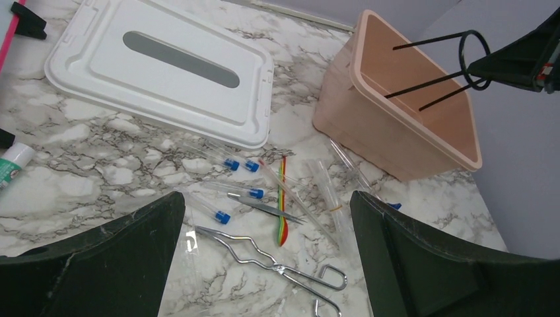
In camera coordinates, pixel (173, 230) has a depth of 13 cm.
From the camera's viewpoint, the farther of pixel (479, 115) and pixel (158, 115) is pixel (479, 115).
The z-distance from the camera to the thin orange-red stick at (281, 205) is 42 cm.
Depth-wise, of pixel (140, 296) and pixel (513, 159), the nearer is pixel (140, 296).
